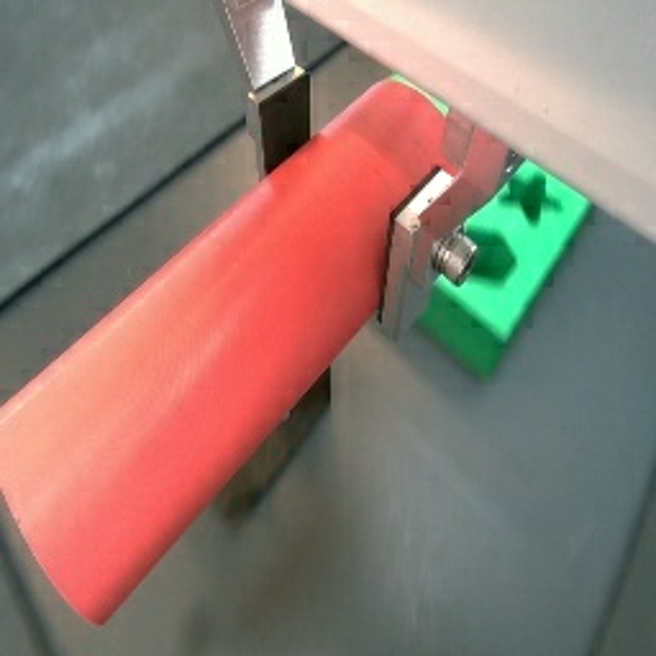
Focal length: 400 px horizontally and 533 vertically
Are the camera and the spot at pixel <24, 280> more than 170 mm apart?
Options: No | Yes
Yes

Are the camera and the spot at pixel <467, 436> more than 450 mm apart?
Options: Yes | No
No

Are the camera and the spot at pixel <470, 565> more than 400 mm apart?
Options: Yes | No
No

